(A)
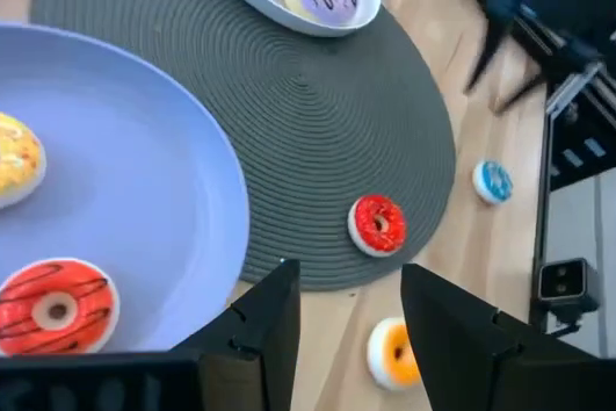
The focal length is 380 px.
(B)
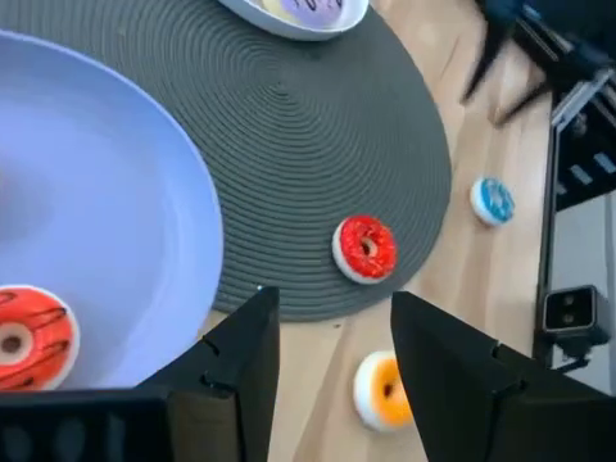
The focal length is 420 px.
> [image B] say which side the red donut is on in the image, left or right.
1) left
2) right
1
